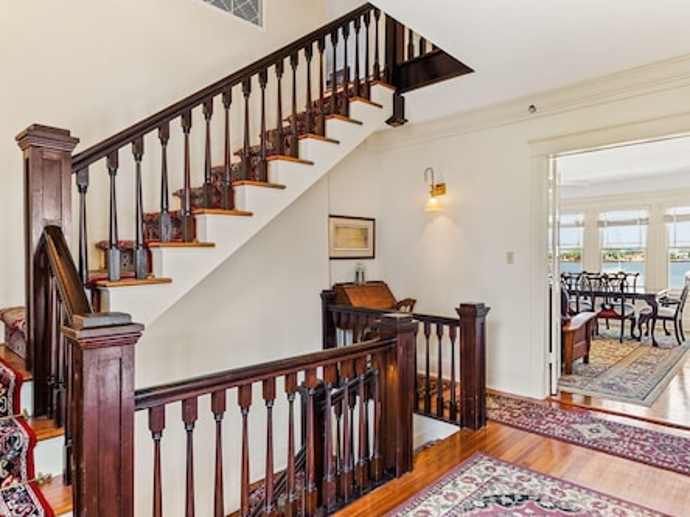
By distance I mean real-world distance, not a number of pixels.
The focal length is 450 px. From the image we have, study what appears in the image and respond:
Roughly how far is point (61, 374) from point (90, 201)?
64.8 inches

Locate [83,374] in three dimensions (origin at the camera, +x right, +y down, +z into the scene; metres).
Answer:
(-0.79, 0.35, 1.40)

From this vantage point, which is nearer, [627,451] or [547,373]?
[627,451]

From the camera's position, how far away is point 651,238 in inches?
304

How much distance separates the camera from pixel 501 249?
4.10 meters

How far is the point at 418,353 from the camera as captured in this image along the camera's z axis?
4838 millimetres

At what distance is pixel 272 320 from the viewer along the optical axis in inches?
163

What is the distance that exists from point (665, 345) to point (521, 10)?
5489mm

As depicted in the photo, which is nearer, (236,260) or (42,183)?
(42,183)

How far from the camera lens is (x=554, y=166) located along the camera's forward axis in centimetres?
383

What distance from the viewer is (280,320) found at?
13.7 feet

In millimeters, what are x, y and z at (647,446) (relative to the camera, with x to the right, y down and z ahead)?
(2004, 1244, 2852)

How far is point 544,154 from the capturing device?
148 inches

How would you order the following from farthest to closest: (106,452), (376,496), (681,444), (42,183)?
(681,444) → (376,496) → (42,183) → (106,452)

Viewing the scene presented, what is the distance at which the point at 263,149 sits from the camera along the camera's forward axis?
123 inches

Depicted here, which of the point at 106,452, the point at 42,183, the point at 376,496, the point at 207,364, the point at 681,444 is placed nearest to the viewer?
the point at 106,452

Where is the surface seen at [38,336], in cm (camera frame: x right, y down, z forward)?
(-131, 33, 199)

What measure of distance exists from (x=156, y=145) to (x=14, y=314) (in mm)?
1517

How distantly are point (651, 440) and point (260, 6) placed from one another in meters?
4.73

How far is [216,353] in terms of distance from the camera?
376 cm

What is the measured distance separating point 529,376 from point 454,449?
1338mm

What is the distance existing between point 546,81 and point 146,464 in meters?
4.22

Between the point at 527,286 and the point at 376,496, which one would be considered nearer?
the point at 376,496
